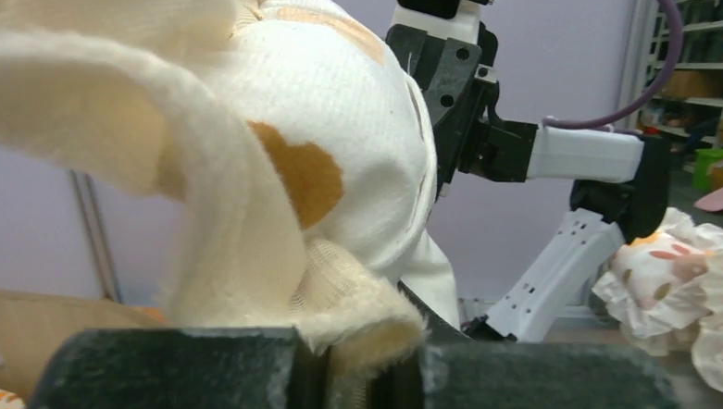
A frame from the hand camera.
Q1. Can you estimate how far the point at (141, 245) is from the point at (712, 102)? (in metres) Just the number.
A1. 3.742

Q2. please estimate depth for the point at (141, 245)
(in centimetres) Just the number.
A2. 85.8

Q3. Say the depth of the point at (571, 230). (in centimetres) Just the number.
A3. 49.7

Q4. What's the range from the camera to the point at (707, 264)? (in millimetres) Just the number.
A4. 565

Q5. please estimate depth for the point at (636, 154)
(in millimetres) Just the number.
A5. 449

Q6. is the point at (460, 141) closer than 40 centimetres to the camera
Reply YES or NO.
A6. YES

